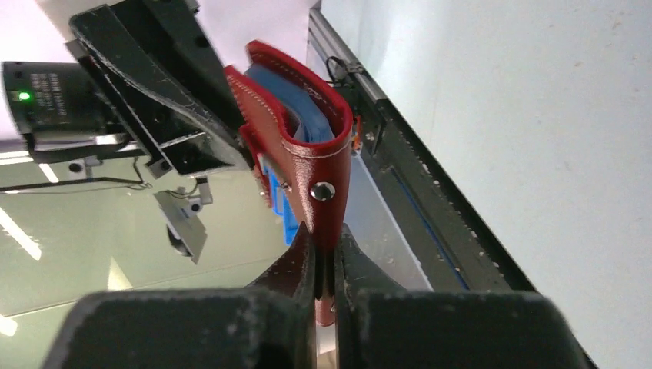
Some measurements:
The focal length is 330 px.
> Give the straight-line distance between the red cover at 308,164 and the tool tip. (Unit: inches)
The fingertips are 2.6 inches from the red cover at 308,164.
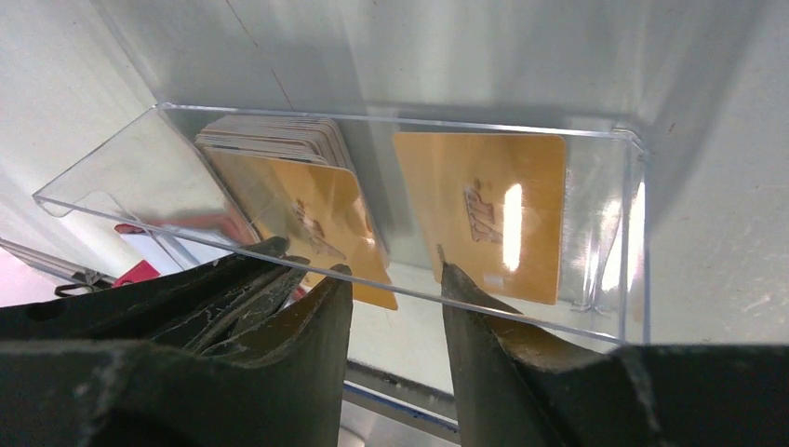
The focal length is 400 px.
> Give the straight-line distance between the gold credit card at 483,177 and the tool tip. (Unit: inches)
The fingertips are 1.9 inches from the gold credit card at 483,177.
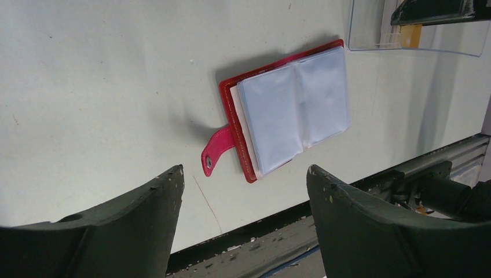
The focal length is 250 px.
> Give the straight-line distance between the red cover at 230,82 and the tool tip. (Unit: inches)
The fingertips are 3.7 inches from the red cover at 230,82.
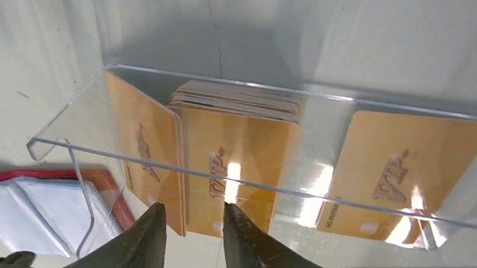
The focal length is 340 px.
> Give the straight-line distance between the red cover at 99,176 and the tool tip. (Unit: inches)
The fingertips are 4.0 inches from the red cover at 99,176.
